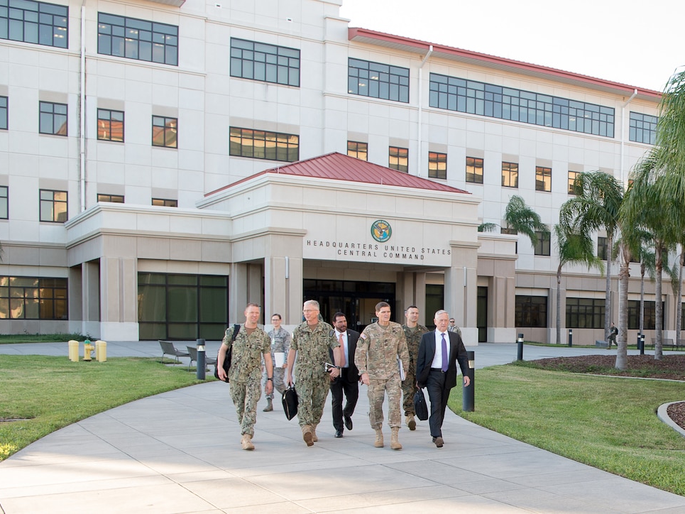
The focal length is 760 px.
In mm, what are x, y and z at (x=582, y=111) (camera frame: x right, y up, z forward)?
(15876, 9653, 50565)

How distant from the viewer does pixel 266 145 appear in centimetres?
4022

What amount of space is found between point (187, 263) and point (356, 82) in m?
15.7

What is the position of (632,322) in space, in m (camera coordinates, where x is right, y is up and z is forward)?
(19.67, -4.45, 51.81)

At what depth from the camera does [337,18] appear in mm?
42093

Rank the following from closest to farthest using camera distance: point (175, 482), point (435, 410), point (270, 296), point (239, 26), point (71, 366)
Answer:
point (175, 482) → point (435, 410) → point (71, 366) → point (270, 296) → point (239, 26)

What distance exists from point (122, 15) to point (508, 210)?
2355cm

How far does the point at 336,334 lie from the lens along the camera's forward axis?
10.8 meters

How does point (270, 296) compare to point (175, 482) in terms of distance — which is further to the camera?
point (270, 296)

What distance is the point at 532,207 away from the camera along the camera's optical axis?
48190mm

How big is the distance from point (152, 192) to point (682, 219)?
2485 centimetres

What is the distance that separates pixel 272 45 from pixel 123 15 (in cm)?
781

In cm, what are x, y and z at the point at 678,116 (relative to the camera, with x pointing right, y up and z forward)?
(564, 235, 1284)

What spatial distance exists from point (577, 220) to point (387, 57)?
72.2 ft

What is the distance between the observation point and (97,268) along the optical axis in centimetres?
3388

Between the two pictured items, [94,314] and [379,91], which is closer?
[94,314]

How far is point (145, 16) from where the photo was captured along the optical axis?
37549 millimetres

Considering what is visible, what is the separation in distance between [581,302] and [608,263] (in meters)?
6.86

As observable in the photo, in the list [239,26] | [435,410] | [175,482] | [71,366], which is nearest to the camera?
[175,482]

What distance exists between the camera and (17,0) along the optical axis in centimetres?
3495

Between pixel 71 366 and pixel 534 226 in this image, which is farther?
pixel 534 226

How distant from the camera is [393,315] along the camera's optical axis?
38021 millimetres

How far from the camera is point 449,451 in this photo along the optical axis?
9620 mm
